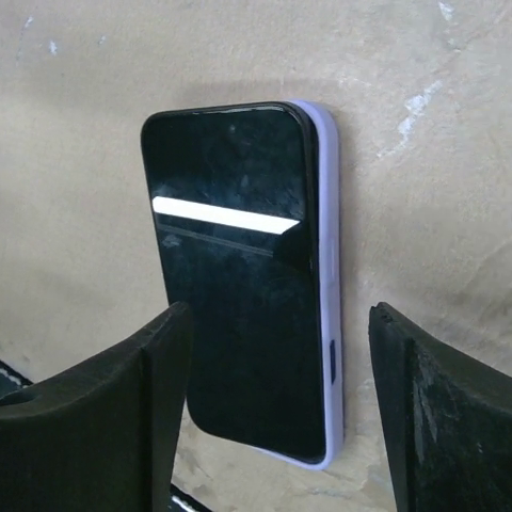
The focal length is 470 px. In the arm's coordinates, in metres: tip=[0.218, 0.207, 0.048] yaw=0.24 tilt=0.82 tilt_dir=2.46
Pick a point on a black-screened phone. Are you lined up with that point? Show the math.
Black-screened phone: at (240, 276)
Where the gripper would land if lowered straight down: (315, 291)
Offset right in the picture ~ -0.032 m
Offset up in the picture ~ 0.002 m
Picture right, in the arm's axes = (cos(yaw), sin(yaw)) = (cos(0.24), sin(0.24)) = (0.971, 0.238)
Picture up, in the arm's axes = (-sin(yaw), cos(yaw)) = (-0.238, 0.971)
Move = offset right * picture right + offset up * picture up = -0.032 * (0.971, 0.238) + 0.002 * (-0.238, 0.971) = (-0.032, -0.006) m
New position = tip + move = (0.218, 0.207) + (-0.032, -0.006) = (0.186, 0.201) m
Distance to move = sqrt((-0.032)**2 + (-0.006)**2) = 0.033 m
Lined up (within 0.02 m)? 0.033 >= 0.02, so no
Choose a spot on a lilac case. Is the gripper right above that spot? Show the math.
Lilac case: at (330, 256)
Where the gripper would land if lowered straight down: (315, 291)
Offset right in the picture ~ 0.003 m
Offset up in the picture ~ 0.013 m
Picture right, in the arm's axes = (cos(yaw), sin(yaw)) = (cos(0.24), sin(0.24)) = (0.971, 0.238)
Picture up, in the arm's axes = (-sin(yaw), cos(yaw)) = (-0.238, 0.971)
Move = offset right * picture right + offset up * picture up = 0.003 * (0.971, 0.238) + 0.013 * (-0.238, 0.971) = (0.000, 0.013) m
New position = tip + move = (0.218, 0.207) + (0.000, 0.013) = (0.218, 0.220) m
Distance to move = sqrt(0.000**2 + 0.013**2) = 0.013 m
Lined up (within 0.02 m)? 0.013 < 0.02, so yes
